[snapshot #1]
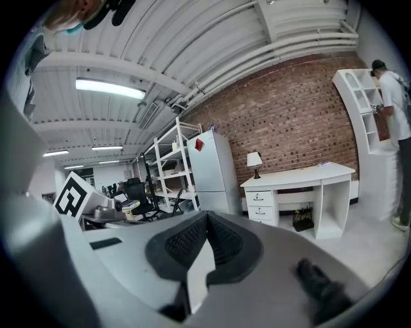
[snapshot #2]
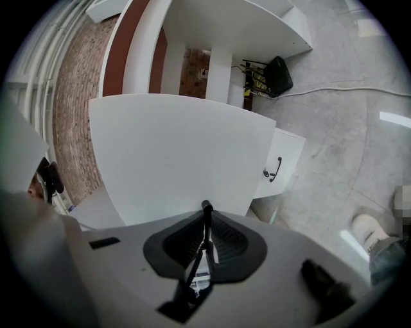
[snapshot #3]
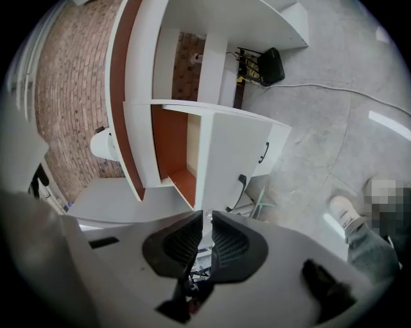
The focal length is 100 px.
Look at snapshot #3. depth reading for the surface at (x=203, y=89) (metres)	0.56
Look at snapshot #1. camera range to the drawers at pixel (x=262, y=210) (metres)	0.99
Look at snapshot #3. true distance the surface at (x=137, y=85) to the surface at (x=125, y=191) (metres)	0.79
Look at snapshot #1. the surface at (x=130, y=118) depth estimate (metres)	2.39
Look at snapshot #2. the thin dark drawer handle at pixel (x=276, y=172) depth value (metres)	0.34
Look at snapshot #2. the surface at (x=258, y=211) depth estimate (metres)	0.65
